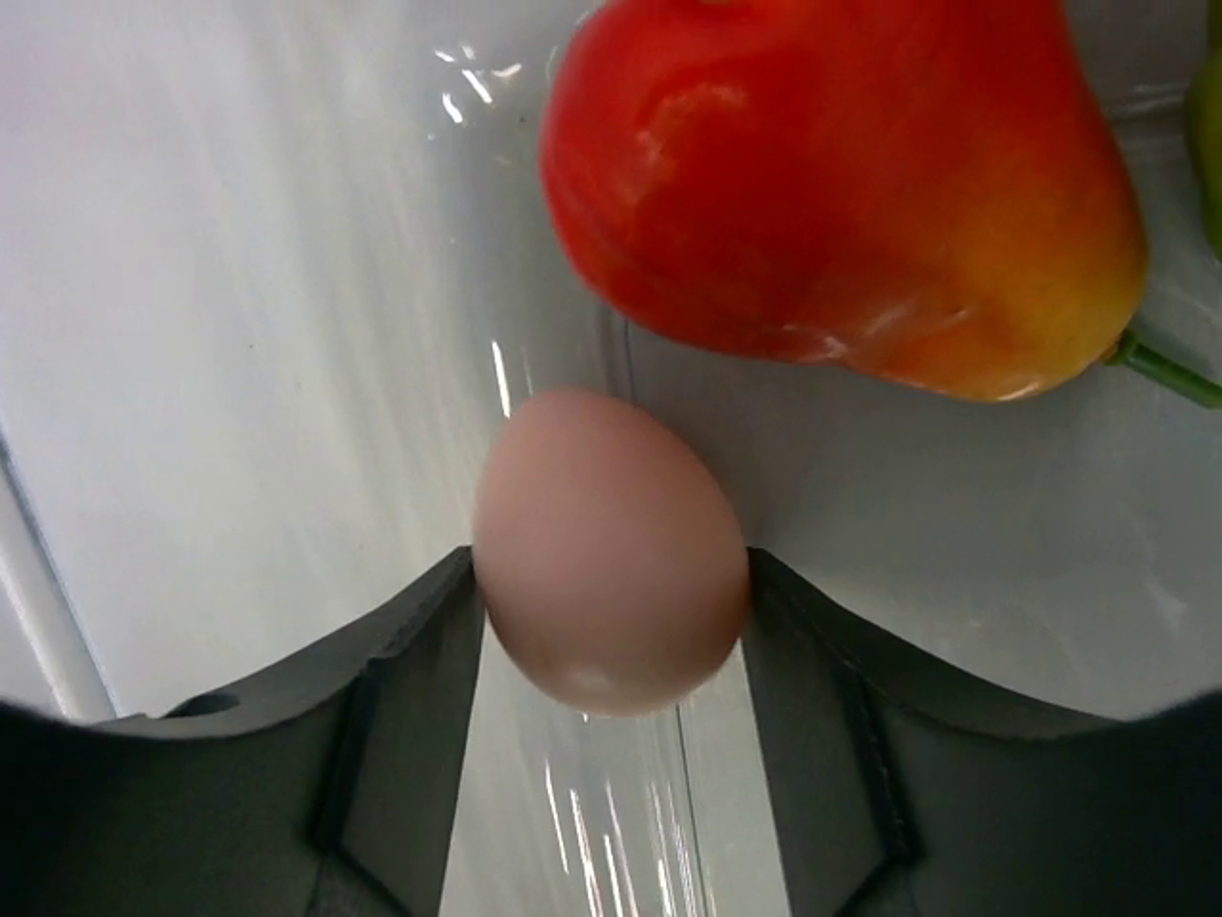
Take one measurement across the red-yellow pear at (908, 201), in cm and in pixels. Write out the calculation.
Real size ≈ 6.8 cm
Edge pixels: (547, 201), (1137, 201)
Size in the image = 1137 - 547 = 590 px
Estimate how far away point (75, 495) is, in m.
0.247
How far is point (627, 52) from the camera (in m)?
0.071
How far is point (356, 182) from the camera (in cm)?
15.6
